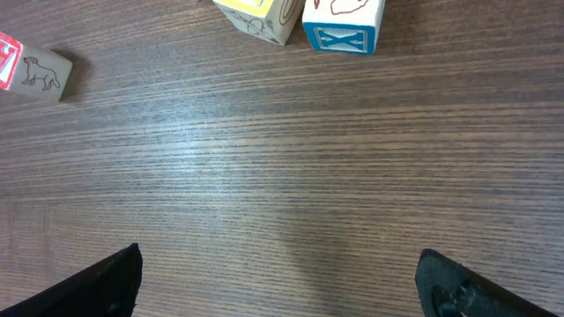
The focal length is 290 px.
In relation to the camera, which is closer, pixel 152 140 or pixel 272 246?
pixel 272 246

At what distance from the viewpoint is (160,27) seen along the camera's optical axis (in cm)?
17.4

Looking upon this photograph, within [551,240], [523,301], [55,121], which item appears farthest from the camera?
[55,121]

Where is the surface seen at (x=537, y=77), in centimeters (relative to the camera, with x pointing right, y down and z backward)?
(10.8, -3.3, -11.8)

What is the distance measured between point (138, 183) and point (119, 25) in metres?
0.10

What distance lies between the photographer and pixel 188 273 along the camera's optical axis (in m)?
0.16

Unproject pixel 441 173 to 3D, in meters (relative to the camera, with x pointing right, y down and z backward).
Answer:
(0.072, 0.007, -0.127)

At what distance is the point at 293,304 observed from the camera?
0.472 ft

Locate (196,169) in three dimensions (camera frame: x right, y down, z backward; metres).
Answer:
(-0.048, 0.007, -0.163)

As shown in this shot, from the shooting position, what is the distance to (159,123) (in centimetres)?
17.2

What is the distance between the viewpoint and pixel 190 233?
0.534 ft

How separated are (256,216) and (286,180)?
25 mm

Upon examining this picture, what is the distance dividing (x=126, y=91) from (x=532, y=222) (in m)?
0.22

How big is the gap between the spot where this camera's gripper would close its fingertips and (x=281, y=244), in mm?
53

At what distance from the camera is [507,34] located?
0.399 ft

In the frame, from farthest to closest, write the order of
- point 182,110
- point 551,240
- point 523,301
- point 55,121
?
point 55,121 → point 182,110 → point 551,240 → point 523,301

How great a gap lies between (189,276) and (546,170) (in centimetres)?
17.8

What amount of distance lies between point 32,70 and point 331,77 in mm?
183

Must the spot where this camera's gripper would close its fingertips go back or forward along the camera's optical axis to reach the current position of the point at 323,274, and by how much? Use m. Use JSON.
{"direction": "forward", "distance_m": 0.045}

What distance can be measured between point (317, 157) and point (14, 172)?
224 mm

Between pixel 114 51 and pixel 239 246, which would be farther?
pixel 114 51

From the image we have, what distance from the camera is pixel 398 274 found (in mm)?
130

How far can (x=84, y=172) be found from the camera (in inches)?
7.41

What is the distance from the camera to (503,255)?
11.9cm

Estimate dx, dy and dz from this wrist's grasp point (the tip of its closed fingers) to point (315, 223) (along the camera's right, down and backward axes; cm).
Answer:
(1.8, -0.2, -4.8)

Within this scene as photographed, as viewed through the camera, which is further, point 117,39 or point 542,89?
point 117,39

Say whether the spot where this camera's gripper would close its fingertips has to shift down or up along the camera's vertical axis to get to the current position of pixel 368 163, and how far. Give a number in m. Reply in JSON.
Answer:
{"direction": "up", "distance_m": 0.032}
